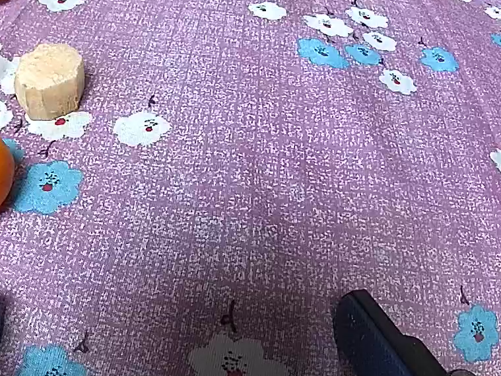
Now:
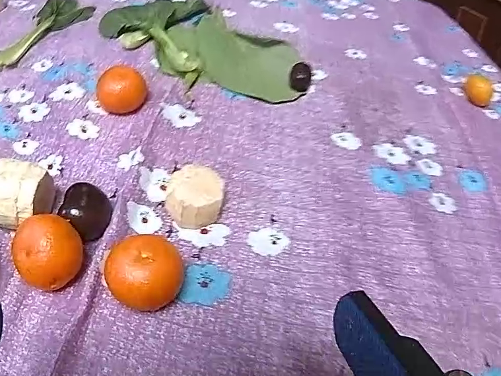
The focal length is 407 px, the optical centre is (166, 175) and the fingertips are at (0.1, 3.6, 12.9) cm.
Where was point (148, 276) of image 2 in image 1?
out of view
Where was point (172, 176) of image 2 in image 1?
[21, 59]
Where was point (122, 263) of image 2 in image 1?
out of view
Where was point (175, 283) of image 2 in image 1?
out of view
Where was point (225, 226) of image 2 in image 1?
[87, 114]
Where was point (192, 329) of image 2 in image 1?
[24, 245]
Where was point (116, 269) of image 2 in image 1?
out of view
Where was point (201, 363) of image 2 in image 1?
[30, 291]
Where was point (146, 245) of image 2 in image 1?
out of view
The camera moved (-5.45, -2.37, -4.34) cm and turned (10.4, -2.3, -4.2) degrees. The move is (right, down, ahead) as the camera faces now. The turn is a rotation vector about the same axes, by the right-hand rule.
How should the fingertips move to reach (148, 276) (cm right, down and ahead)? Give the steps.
Same point in image 1: out of view, so can't triangulate
Estimated depth ~ 15.8 cm
Right of the camera = (x - centre x) * depth / focal length = (148 - 166) * 15.8 / 407 = -0.7 cm
Down from the camera = (y - centre y) * depth / focal length = (276 - 175) * 15.8 / 407 = 3.9 cm
From the fingertips = (right, down, depth) - fingertips = (-0.7, 3.9, 15.8) - (0.1, 3.6, 12.9) = (-0.8, 0.3, 2.9) cm
Is that point where the fingertips would close? no
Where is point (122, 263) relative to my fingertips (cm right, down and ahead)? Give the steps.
Same point in image 1: out of view, so can't triangulate
Estimated depth ~ 16.1 cm
Right of the camera = (x - centre x) * depth / focal length = (122 - 166) * 16.1 / 407 = -1.7 cm
Down from the camera = (y - centre y) * depth / focal length = (263 - 175) * 16.1 / 407 = 3.5 cm
From the fingertips = (right, down, depth) - fingertips = (-1.7, 3.5, 16.1) - (0.1, 3.6, 12.9) = (-1.8, -0.1, 3.2) cm
Is that point where the fingertips would close? no
